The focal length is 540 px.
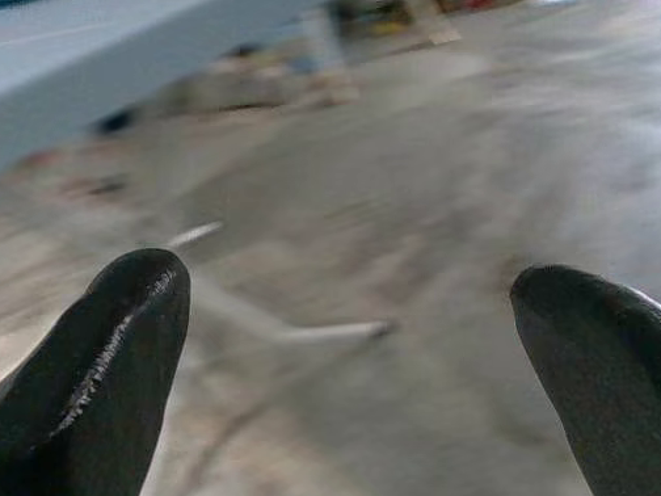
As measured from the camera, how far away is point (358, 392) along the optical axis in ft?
3.106

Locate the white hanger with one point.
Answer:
(299, 330)

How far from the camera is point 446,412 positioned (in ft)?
2.946

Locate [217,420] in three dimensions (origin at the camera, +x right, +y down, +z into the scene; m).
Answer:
(-0.202, 0.310, 0.952)

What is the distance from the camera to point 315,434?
2.966 feet

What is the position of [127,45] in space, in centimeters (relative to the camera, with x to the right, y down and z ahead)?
(-12.8, -12.8, 33.6)

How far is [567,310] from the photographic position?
86 millimetres

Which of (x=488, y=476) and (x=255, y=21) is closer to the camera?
(x=255, y=21)

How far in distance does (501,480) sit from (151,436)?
2.830 feet

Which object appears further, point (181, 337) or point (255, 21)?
point (255, 21)

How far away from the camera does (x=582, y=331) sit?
0.266 feet

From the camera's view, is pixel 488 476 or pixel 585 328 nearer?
pixel 585 328

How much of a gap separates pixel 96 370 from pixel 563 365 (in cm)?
7.0

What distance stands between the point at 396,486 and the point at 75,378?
0.864m

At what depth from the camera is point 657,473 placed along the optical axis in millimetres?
64

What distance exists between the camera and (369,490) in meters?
0.836

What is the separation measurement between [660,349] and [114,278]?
0.255 ft

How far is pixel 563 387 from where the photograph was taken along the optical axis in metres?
0.087
